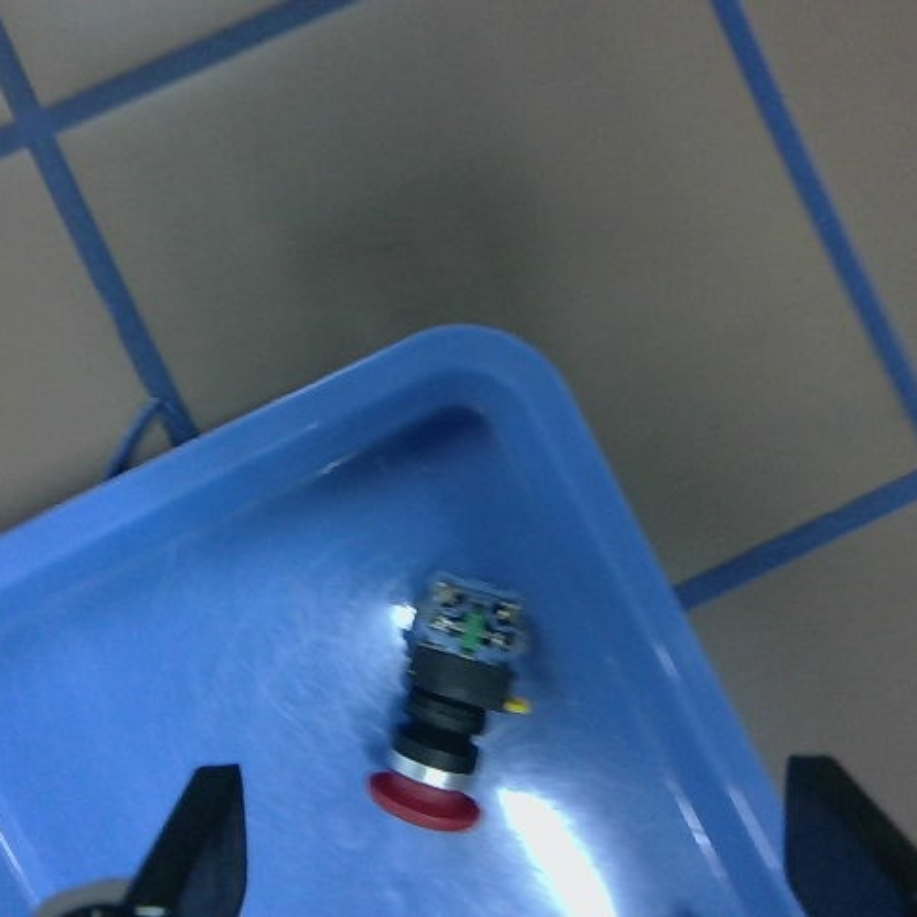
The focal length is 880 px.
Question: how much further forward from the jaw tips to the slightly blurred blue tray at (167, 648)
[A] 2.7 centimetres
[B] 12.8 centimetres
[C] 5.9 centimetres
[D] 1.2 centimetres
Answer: B

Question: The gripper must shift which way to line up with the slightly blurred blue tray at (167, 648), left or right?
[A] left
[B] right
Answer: A

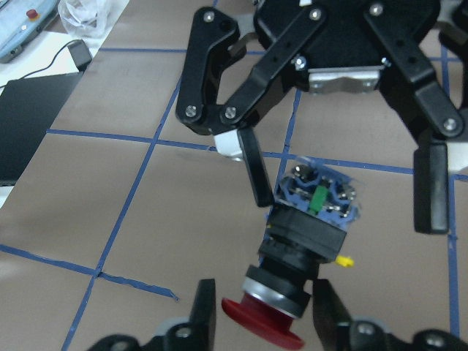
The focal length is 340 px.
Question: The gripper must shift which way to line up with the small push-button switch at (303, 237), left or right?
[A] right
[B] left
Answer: A

